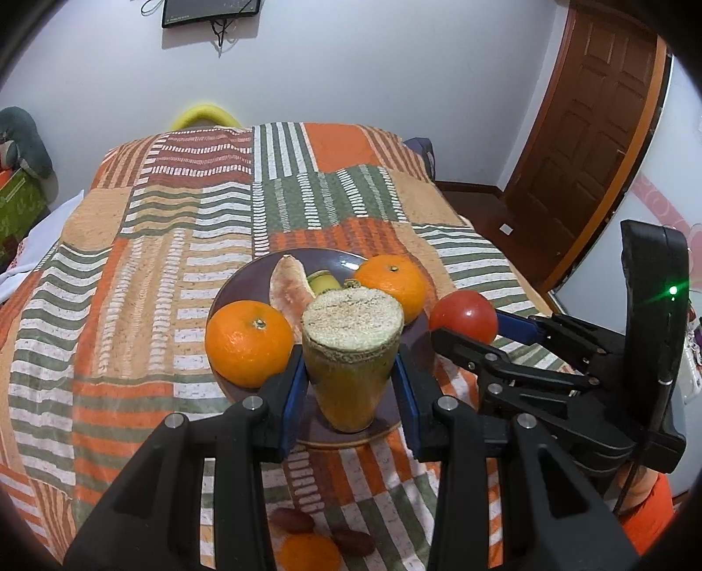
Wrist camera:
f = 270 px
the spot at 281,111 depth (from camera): 1026 mm
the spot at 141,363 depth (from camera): 165 mm
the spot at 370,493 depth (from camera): 147 mm
